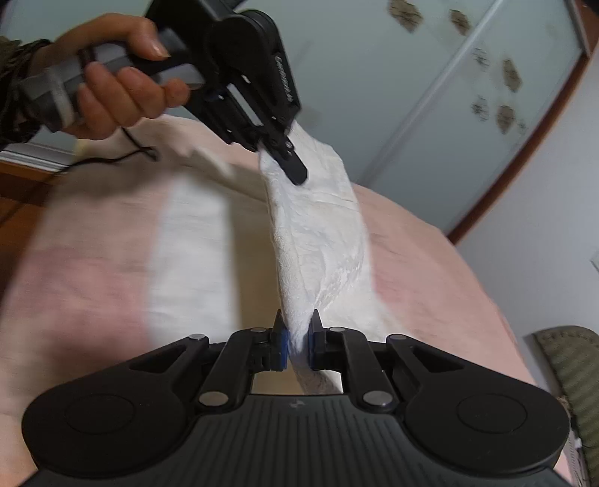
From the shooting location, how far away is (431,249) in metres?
0.601

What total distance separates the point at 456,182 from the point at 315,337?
1.537 metres

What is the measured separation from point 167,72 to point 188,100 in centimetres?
4.0

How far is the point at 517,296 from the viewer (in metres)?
1.200

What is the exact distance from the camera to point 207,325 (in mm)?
180

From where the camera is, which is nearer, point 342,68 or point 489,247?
point 342,68

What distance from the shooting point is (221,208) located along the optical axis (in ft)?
0.913

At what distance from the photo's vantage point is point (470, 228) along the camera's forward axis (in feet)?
5.067

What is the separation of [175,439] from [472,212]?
1.886 metres

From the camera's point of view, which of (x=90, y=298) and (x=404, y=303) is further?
(x=404, y=303)

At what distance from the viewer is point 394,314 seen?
0.319m

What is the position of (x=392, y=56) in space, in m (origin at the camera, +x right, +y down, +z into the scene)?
(0.320, -0.684, 0.743)

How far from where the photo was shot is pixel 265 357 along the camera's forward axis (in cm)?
9.8

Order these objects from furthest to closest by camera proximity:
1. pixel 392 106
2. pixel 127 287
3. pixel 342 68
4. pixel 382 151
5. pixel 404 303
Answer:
pixel 382 151
pixel 392 106
pixel 342 68
pixel 404 303
pixel 127 287

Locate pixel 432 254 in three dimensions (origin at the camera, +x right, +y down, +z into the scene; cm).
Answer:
(29.8, -0.3, 57.7)

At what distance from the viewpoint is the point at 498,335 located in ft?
1.645

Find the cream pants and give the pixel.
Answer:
(318, 239)

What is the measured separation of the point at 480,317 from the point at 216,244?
553 mm
